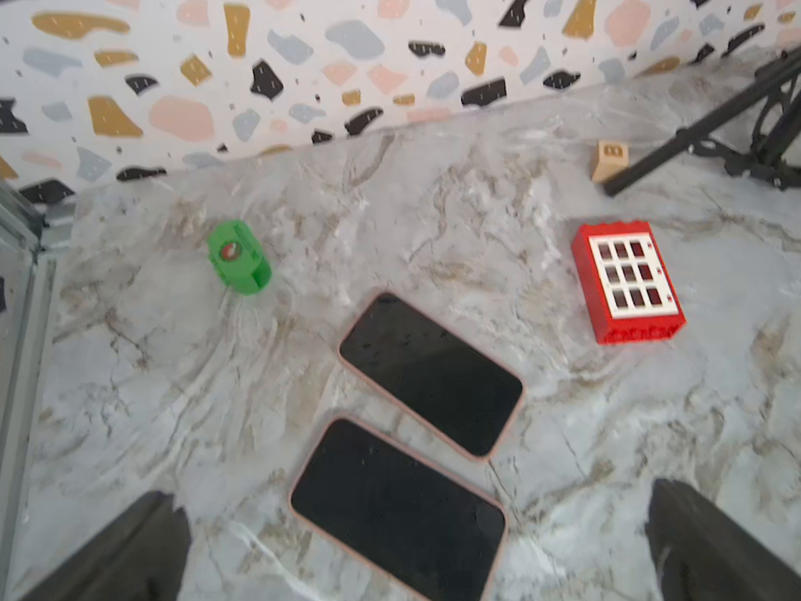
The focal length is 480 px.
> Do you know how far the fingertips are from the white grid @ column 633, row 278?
36.5 cm.
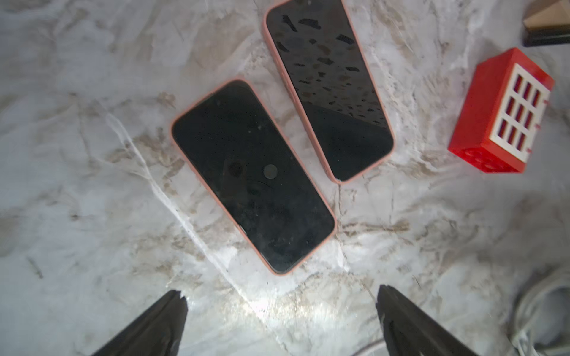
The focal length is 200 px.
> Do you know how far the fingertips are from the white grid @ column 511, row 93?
27.4 cm.
